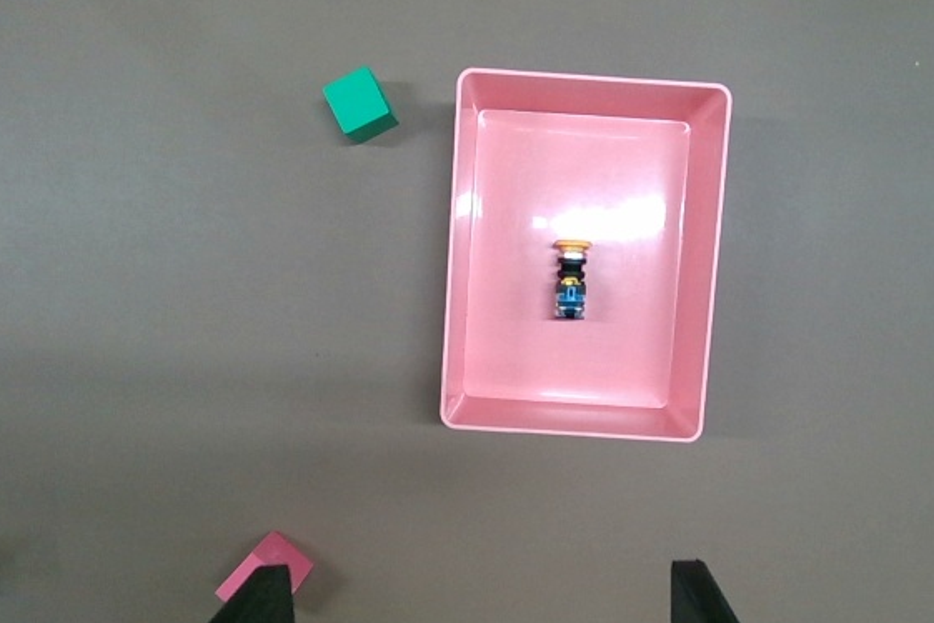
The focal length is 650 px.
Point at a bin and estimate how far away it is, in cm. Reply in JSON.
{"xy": [705, 269], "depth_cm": 60.2}
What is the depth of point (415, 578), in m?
0.716
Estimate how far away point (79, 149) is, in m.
0.667
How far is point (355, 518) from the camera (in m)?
0.709
